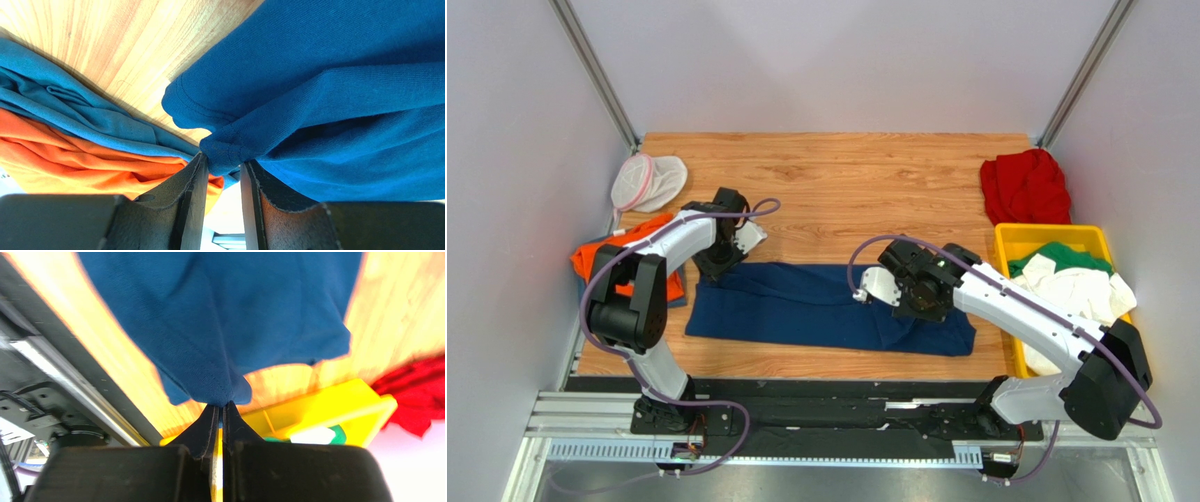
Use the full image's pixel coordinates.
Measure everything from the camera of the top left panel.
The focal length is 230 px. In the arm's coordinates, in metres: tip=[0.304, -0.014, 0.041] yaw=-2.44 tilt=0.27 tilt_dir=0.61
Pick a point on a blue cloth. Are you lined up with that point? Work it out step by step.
Blue cloth: at (78, 112)
Spot straight below the gripper: (224, 155)
Error right in the picture ≈ -0.125 m
Error up in the picture ≈ -0.002 m
Picture right, in the arm's axes = (cos(yaw), sin(yaw)) = (cos(-2.44), sin(-2.44)) = (-0.764, -0.645)
Picture up, in the arm's axes = (-sin(yaw), cos(yaw)) = (0.645, -0.764)
Move = error right · picture right + error up · picture up = -0.125 · (-0.764, -0.645) + (-0.002) · (0.645, -0.764) = (0.094, 0.082) m
Goal = tip + move = (0.304, -0.014) + (0.094, 0.082) = (0.398, 0.068) m
Distance to move = √(0.094² + 0.082²) = 0.125 m
Lined up (within 0.02 m)? 0.125 ≥ 0.02, so no
